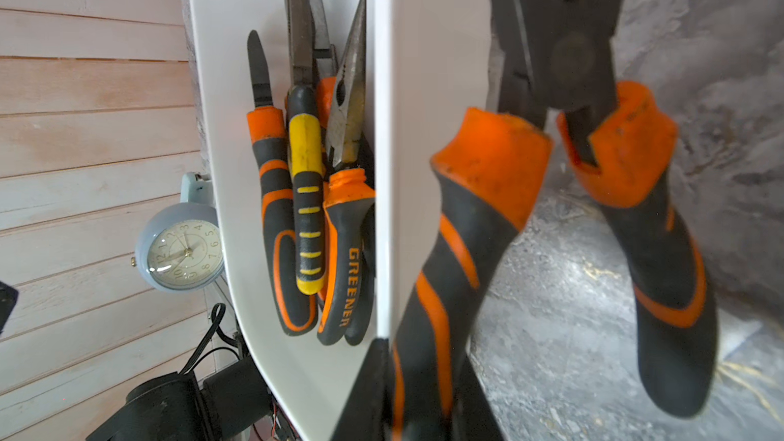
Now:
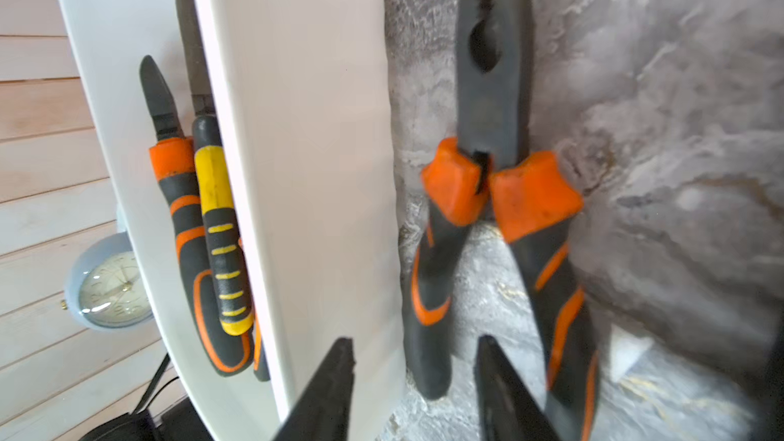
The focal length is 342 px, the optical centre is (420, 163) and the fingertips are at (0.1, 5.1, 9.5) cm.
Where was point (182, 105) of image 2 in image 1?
[275, 79]
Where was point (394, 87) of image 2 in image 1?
[492, 66]
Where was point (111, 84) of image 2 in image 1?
[218, 54]
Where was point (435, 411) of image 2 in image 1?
[495, 394]
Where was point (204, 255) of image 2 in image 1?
[288, 215]
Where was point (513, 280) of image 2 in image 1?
[601, 258]
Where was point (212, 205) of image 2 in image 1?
[303, 168]
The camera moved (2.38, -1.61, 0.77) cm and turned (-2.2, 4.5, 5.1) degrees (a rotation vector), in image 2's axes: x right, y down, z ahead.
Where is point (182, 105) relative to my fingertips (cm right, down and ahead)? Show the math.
Match in image 1: (275, 79)
Lens distortion: small
Without the rotation = (275, 79) rotated by (2.2, -4.5, -5.1) degrees = (233, 77)
Shift in x = 233 - 182 = 51 px
Pixels from centre = 233 - 420 = -187 px
Depth = (focal length * move right - pixels from centre * move ahead) / shift = (342 * 2.38 - (-187) * 0.77) / 51 = (813.96 - (-143.99)) / 51 = 957.95 / 51 = 18.8 cm
Right of the camera ~ -13.1 cm
Down from the camera ~ -3.0 cm
Offset = (right, down, depth) - fingertips = (-13.1, -3.0, 18.8) - (0.1, 5.1, 9.5) = (-13.2, -8.1, 9.3) cm
Between the fingers? no
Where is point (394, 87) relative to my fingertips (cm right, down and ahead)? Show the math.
Match in image 1: (492, 66)
Lens distortion: small
Without the rotation = (492, 66) rotated by (2.2, -4.5, -5.1) degrees = (456, 48)
Shift in x = 456 - 394 = 62 px
Pixels from centre = 456 - 420 = 36 px
Depth = (focal length * move right - pixels from centre * move ahead) / shift = (342 * 2.38 - 36 * 0.77) / 62 = (813.96 - 27.72) / 62 = 786.24 / 62 = 12.7 cm
Right of the camera ~ -0.9 cm
Down from the camera ~ -2.6 cm
Offset = (right, down, depth) - fingertips = (-0.9, -2.6, 12.7) - (0.1, 5.1, 9.5) = (-1.0, -7.7, 3.2) cm
Between the fingers? no
